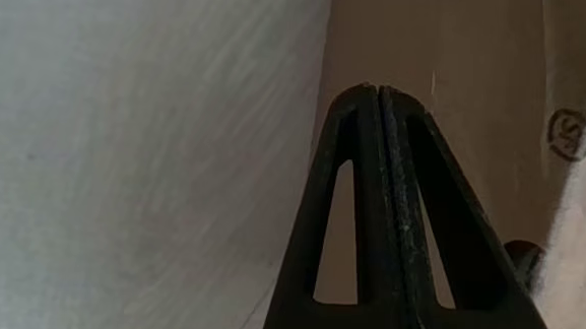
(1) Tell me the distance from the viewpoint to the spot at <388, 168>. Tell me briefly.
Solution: I'd estimate 10.1 centimeters.
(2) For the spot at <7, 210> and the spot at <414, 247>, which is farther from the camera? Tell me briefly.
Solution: The farther one is the spot at <7, 210>.
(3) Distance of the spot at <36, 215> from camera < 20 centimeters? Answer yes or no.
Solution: No.
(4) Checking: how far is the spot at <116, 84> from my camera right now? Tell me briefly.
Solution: The camera is 25.5 centimeters from the spot at <116, 84>.
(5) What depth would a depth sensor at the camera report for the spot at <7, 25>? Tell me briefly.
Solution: Somewhere near 22.9 centimeters.
